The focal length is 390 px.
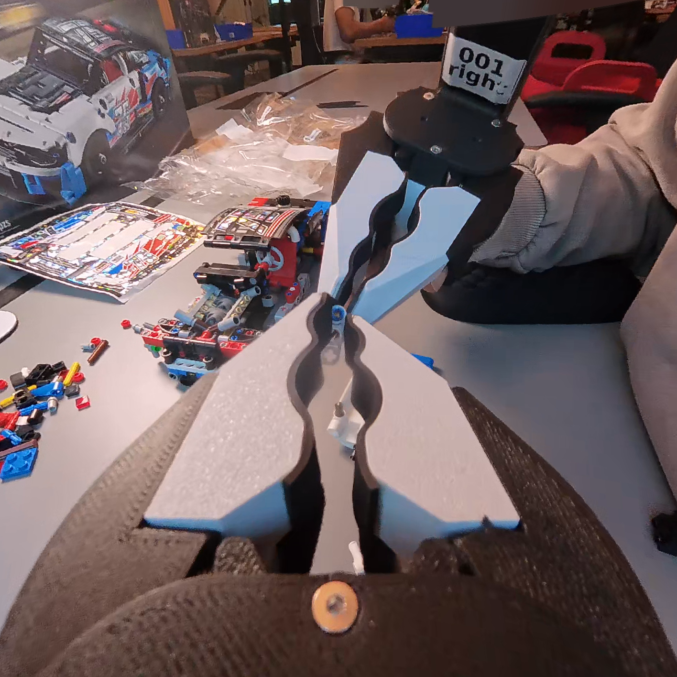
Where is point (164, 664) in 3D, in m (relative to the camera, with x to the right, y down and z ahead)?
(-0.020, 0.038, 0.044)

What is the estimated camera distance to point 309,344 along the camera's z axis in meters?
0.108

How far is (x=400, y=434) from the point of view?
80 mm

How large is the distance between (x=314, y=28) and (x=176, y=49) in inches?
37.94

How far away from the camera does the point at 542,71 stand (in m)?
1.134

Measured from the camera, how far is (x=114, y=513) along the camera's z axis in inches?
2.55

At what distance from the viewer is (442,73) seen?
213 mm

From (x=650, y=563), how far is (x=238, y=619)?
0.712ft

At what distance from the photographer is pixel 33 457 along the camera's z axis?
0.770ft

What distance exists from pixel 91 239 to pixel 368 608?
19.51 inches

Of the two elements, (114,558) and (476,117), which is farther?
(476,117)

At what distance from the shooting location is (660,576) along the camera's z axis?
0.174 meters

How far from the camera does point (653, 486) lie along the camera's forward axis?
0.679 feet

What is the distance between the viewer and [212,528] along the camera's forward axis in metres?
0.063

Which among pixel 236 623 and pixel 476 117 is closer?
pixel 236 623

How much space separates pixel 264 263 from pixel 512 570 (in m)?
0.285

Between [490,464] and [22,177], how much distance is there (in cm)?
59.9

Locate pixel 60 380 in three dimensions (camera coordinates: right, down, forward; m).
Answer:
(-0.207, 0.032, 0.286)

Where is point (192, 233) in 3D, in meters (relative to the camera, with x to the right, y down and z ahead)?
(-0.176, -0.125, 0.466)

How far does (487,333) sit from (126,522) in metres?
0.295
